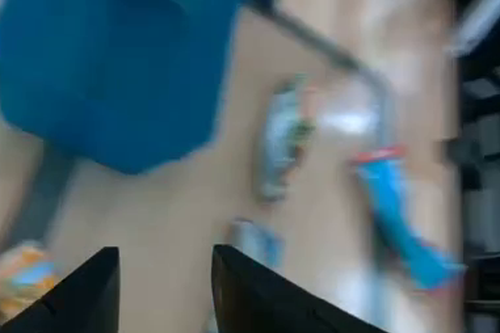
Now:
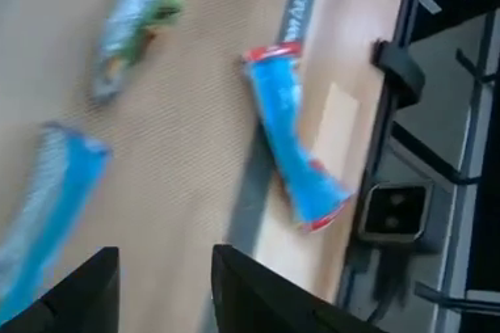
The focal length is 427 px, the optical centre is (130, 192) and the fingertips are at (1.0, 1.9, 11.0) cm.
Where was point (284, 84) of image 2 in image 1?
[392, 179]
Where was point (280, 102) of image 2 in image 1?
[391, 193]
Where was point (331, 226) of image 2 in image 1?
[444, 295]
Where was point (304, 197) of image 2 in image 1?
[422, 269]
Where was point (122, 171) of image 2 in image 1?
[290, 252]
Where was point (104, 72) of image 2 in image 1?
[276, 178]
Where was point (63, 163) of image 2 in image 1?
[257, 247]
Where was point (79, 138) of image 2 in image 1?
[262, 227]
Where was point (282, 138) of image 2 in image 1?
[396, 221]
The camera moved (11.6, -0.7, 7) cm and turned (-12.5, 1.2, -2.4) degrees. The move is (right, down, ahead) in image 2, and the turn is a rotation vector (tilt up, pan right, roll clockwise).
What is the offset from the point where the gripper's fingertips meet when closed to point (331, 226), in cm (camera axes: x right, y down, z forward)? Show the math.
Same point in image 1: (444, 295)
Lens distortion: small
Corrected for the turn = (444, 295) rotated by (12.5, -1.2, 2.4) degrees = (419, 211)
Shift in x = 419 - 331 = 88 px
Pixels from centre = 419 - 130 = 289 px
Depth = (focal length * move right - pixels from centre * move ahead) / shift = (427 * 11.6 - 289 * 7) / 88 = (4953.2 - 2023) / 88 = 2930.2 / 88 = 33.3 cm
Right of the camera = (x - centre x) * depth / focal length = (331 - 130) * 33.3 / 427 = 15.7 cm
Down from the camera = (y - centre y) * depth / focal length = (226 - 192) * 33.3 / 427 = 2.7 cm
Offset = (right, down, depth) - fingertips = (15.7, 2.7, 33.3) - (1.0, 1.9, 11.0) = (14.7, 0.8, 22.3) cm
Between the fingers? no
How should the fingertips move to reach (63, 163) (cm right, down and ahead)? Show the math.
Same point in image 1: (257, 247)
Lens distortion: small
Corrected for the turn = (257, 247) rotated by (12.5, -1.2, 2.4) degrees = (246, 158)
Shift in x = 246 - 63 = 183 px
Pixels from centre = 246 - 130 = 116 px
Depth = (focal length * move right - pixels from centre * move ahead) / shift = (427 * 11.6 - 116 * 7) / 183 = (4953.2 - 812) / 183 = 4141.2 / 183 = 22.6 cm
Right of the camera = (x - centre x) * depth / focal length = (63 - 130) * 22.6 / 427 = -3.5 cm
Down from the camera = (y - centre y) * depth / focal length = (163 - 192) * 22.6 / 427 = -1.5 cm
Offset = (right, down, depth) - fingertips = (-3.5, -1.5, 22.6) - (1.0, 1.9, 11.0) = (-4.5, -3.4, 11.6) cm
Between the fingers? no
